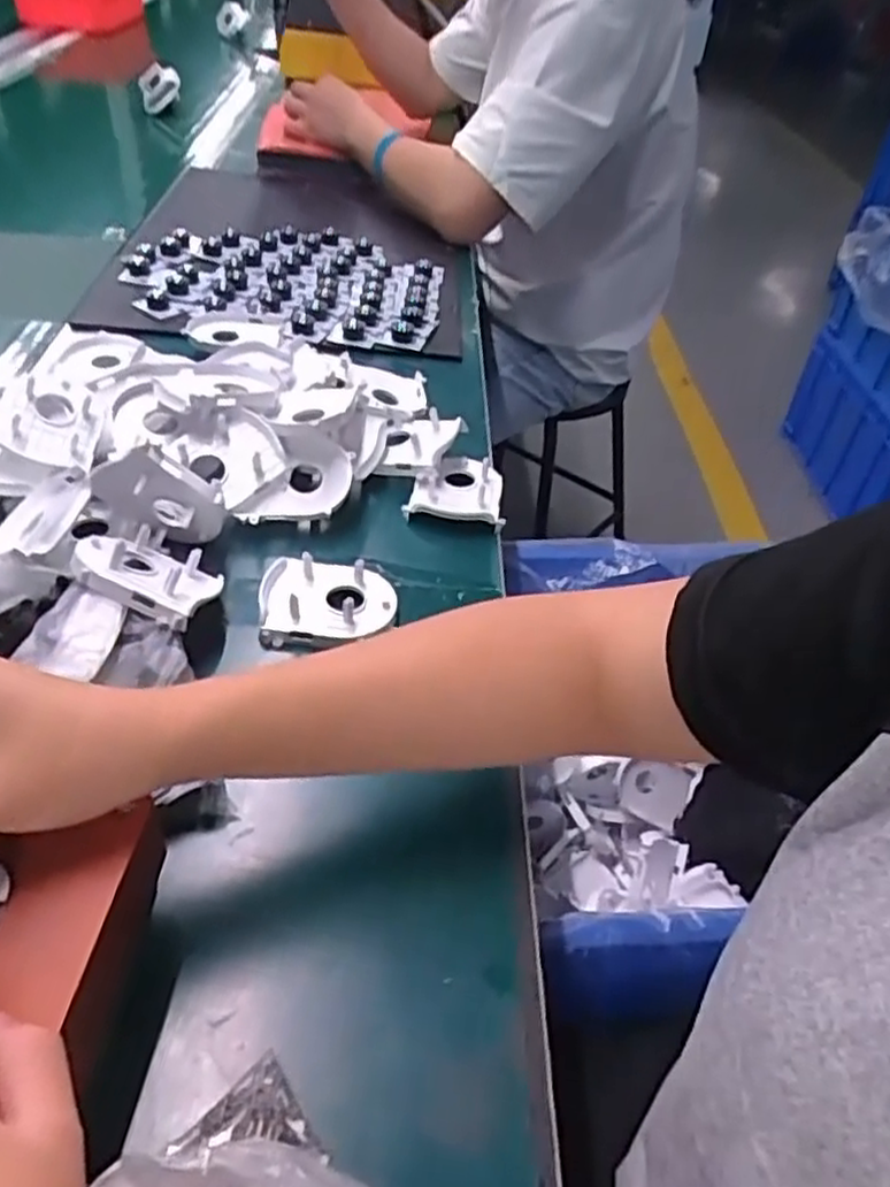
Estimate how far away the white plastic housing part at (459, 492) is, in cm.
61.2
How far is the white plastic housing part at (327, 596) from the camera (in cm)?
51.5
